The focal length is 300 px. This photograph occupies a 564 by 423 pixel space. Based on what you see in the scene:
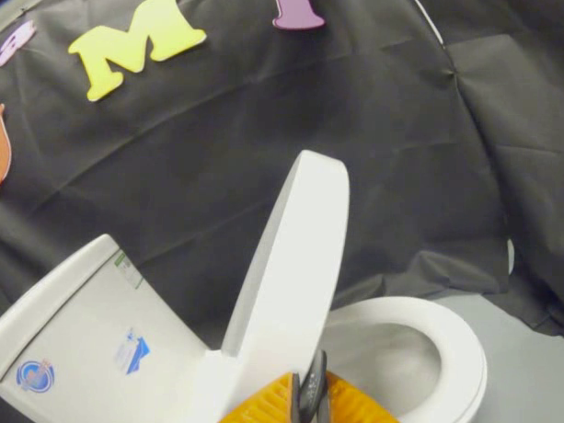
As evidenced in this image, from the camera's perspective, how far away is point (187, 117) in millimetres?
799

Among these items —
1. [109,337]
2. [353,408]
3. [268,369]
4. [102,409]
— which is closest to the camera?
[353,408]

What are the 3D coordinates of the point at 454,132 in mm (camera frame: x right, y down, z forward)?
(532, -314, 803)

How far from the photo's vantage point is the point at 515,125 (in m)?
0.56

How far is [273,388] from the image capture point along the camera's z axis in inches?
4.31

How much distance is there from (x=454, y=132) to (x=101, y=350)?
41.92 inches

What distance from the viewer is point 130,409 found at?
0.898 ft

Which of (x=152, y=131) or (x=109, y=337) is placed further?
(x=152, y=131)

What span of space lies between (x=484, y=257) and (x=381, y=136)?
2.133 feet

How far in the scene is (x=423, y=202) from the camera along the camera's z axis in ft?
3.05

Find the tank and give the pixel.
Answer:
(81,364)

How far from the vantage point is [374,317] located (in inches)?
17.36

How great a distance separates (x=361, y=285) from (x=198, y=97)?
955mm

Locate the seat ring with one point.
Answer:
[458, 364]

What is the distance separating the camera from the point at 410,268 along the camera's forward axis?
1.06 m

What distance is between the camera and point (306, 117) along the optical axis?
849 mm

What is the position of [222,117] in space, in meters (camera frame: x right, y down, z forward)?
(-0.177, -0.321, 0.817)

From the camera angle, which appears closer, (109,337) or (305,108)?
(109,337)

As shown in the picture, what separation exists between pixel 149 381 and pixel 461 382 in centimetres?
45.8

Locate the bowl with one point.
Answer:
(380, 364)
